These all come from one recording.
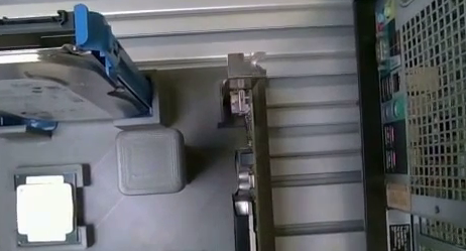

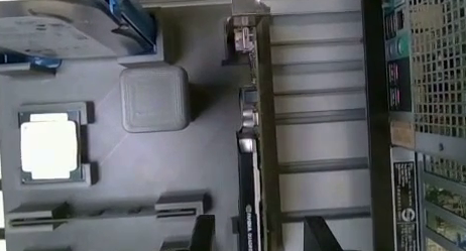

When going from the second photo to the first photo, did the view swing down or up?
up
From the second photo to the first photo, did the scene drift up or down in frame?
down
